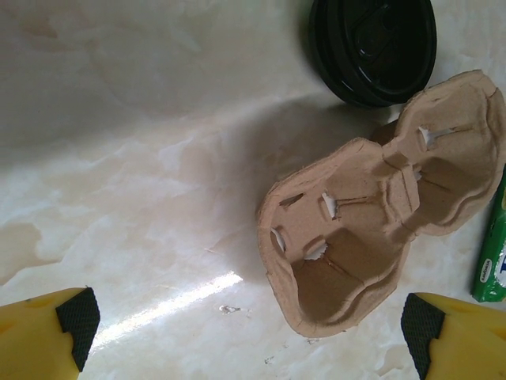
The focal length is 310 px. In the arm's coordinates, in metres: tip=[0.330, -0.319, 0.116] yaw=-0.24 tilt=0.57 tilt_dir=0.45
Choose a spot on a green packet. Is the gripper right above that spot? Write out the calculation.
Green packet: at (489, 289)
Spot straight below the gripper: (174, 235)
Offset right in the image ~ 0.296 m
Offset up in the image ~ -0.078 m
Image right, in the arm's axes = (cos(yaw), sin(yaw)) = (cos(-0.24), sin(-0.24)) = (0.971, -0.238)
Image up, in the arm's axes = (-sin(yaw), cos(yaw)) = (0.238, 0.971)
Move = offset right * image right + offset up * image up = 0.296 * (0.971, -0.238) + (-0.078) * (0.238, 0.971) = (0.269, -0.146) m
Goal = tip + move = (0.330, -0.319) + (0.269, -0.146) = (0.599, -0.465) m
Length of the move = sqrt(0.269**2 + (-0.146)**2) = 0.306 m
Lined up (within 0.02 m)? 0.306 >= 0.02, so no
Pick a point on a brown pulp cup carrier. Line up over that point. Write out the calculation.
Brown pulp cup carrier: at (340, 223)
Spot straight below the gripper: (174, 235)
Offset right in the image ~ 0.121 m
Offset up in the image ~ -0.001 m
Image right, in the arm's axes = (cos(yaw), sin(yaw)) = (cos(-0.24), sin(-0.24)) = (0.971, -0.238)
Image up, in the arm's axes = (-sin(yaw), cos(yaw)) = (0.238, 0.971)
Move = offset right * image right + offset up * image up = 0.121 * (0.971, -0.238) + (-0.001) * (0.238, 0.971) = (0.117, -0.030) m
Goal = tip + move = (0.330, -0.319) + (0.117, -0.030) = (0.447, -0.349) m
Length of the move = sqrt(0.117**2 + (-0.030)**2) = 0.121 m
Lined up before moving (within 0.02 m)? 0.121 >= 0.02, so no
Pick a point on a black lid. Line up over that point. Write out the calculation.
Black lid: at (373, 47)
Spot straight below the gripper: (174, 235)
Offset right in the image ~ 0.125 m
Offset up in the image ~ 0.118 m
Image right, in the arm's axes = (cos(yaw), sin(yaw)) = (cos(-0.24), sin(-0.24)) = (0.971, -0.238)
Image up, in the arm's axes = (-sin(yaw), cos(yaw)) = (0.238, 0.971)
Move = offset right * image right + offset up * image up = 0.125 * (0.971, -0.238) + 0.118 * (0.238, 0.971) = (0.149, 0.085) m
Goal = tip + move = (0.330, -0.319) + (0.149, 0.085) = (0.479, -0.234) m
Length of the move = sqrt(0.149**2 + 0.085**2) = 0.172 m
Lined up before moving (within 0.02 m)? 0.172 >= 0.02, so no
